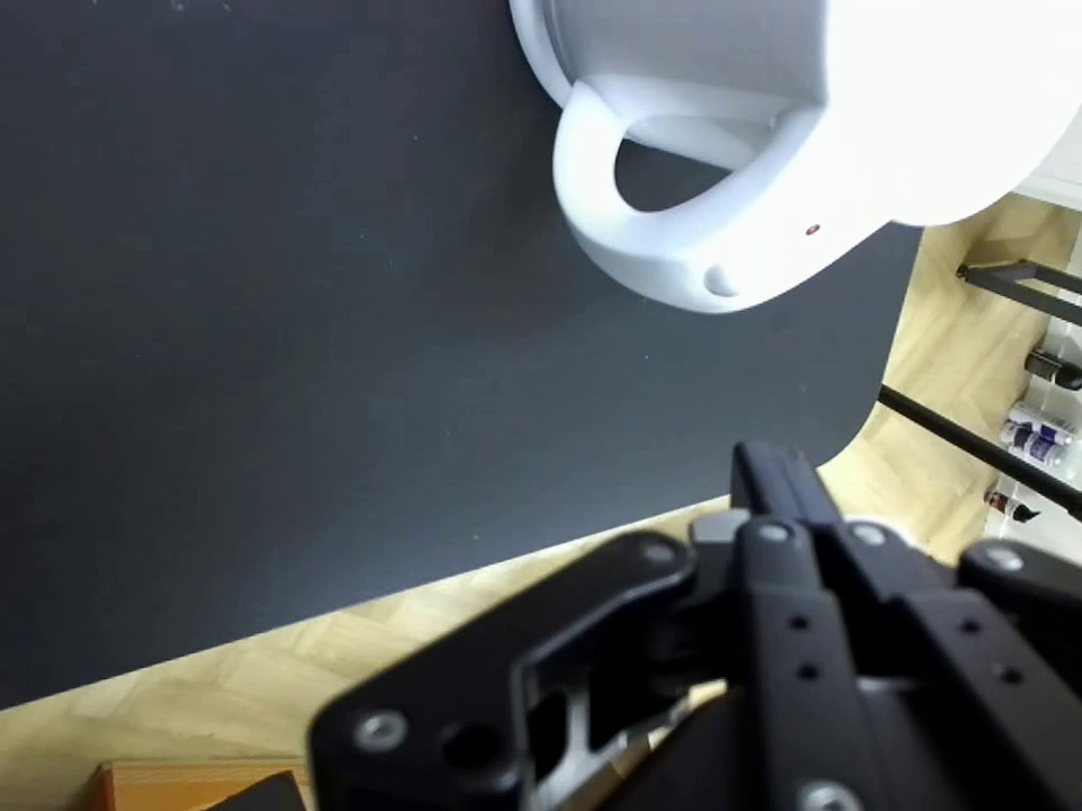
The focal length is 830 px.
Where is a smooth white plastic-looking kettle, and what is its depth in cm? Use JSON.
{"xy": [878, 108], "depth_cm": 22.0}
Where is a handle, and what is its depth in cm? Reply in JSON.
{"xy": [693, 255], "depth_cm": 23.5}
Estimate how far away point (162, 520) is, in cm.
34.8
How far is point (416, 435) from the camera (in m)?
0.399
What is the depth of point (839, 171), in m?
0.223
